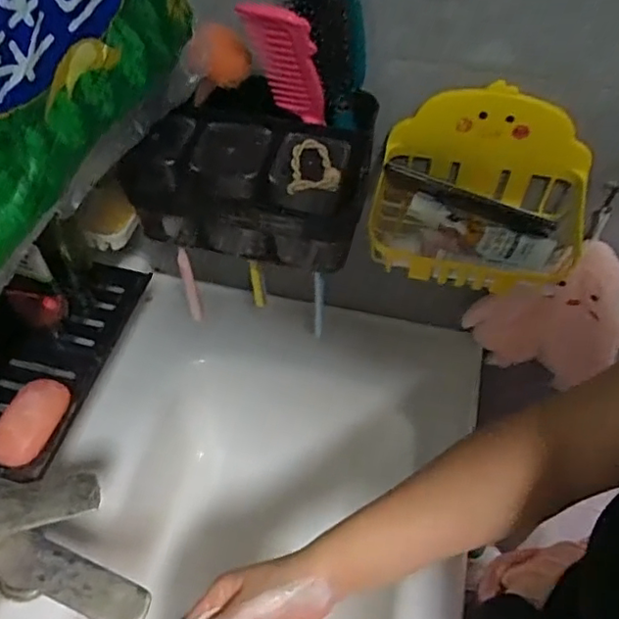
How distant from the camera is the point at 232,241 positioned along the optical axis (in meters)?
0.569

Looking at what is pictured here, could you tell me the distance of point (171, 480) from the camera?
2.416 ft

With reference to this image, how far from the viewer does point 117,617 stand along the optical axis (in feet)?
1.509

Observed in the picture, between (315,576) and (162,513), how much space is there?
33.4cm

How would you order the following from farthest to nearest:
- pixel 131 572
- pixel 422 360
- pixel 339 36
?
1. pixel 422 360
2. pixel 131 572
3. pixel 339 36

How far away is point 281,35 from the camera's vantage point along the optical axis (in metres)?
0.435

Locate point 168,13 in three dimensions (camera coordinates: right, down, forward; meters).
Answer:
(-0.097, -0.205, 0.406)

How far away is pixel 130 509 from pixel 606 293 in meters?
0.602

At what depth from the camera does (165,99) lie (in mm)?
420

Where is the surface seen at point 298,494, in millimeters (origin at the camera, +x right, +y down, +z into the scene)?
(-15, 238, 757)

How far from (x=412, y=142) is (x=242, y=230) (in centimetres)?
18.5

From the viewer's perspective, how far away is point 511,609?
47.5 centimetres

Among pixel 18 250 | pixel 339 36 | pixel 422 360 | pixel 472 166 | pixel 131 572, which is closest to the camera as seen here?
pixel 18 250

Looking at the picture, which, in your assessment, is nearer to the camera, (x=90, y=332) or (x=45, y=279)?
(x=45, y=279)

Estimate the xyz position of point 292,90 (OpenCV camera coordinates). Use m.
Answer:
(-0.015, -0.186, 0.497)

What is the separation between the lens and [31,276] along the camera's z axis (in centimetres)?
52.9

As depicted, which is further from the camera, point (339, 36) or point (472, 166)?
point (472, 166)

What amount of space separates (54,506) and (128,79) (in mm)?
332

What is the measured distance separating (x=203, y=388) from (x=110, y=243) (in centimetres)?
24.8

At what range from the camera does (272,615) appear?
434mm

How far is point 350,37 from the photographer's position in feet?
1.634

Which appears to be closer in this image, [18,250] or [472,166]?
[18,250]

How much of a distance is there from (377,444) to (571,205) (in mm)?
368
